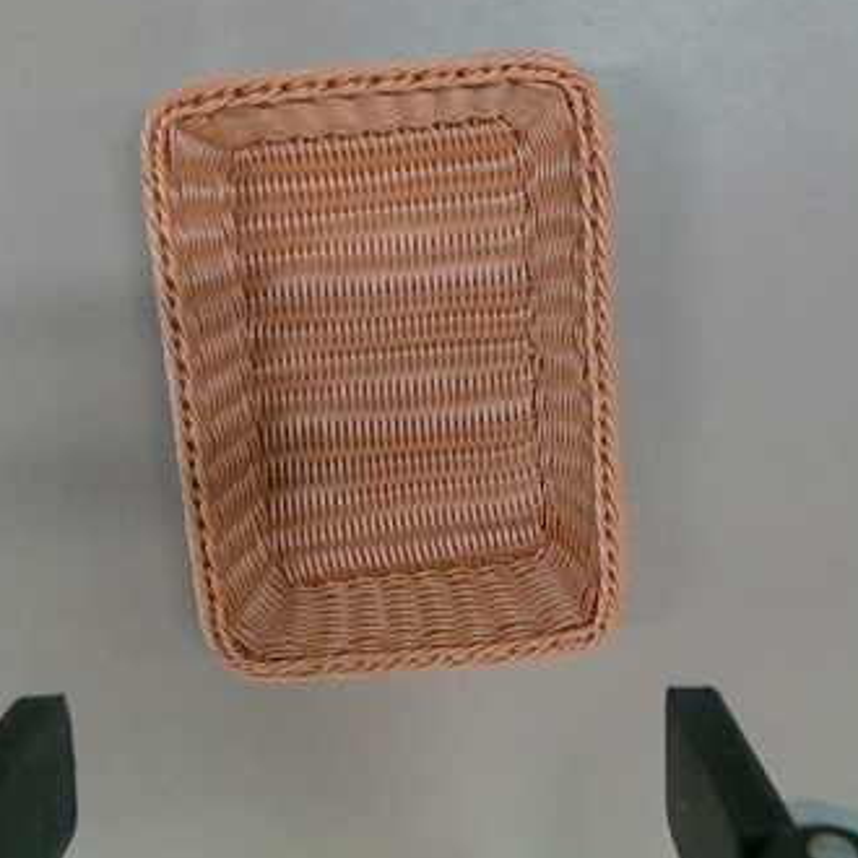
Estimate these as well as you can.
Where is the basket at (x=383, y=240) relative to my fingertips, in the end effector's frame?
Left: 0.7 inches, then up: 2.7 inches, then forward: 17.2 inches
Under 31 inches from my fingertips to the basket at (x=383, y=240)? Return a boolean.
True
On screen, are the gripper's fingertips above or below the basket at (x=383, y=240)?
Below
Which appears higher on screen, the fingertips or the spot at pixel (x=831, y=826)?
The fingertips
